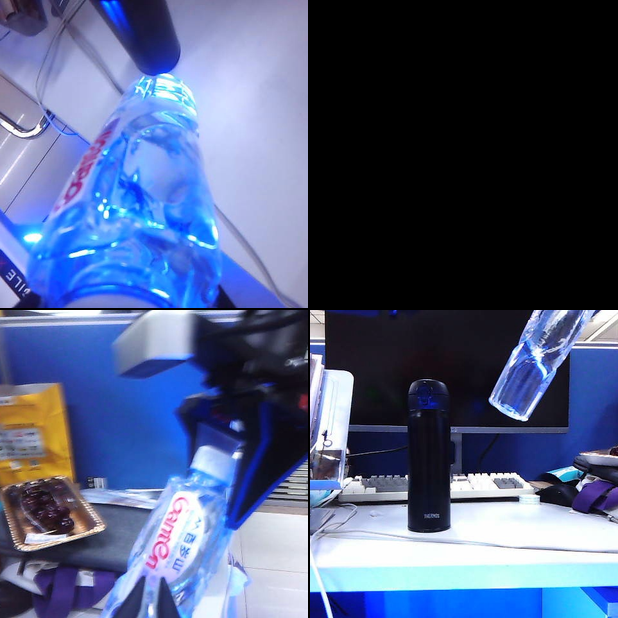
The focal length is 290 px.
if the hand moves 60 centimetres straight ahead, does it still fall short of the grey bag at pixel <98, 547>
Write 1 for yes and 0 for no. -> 0
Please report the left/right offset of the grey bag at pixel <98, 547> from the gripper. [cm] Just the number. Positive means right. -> -13.2
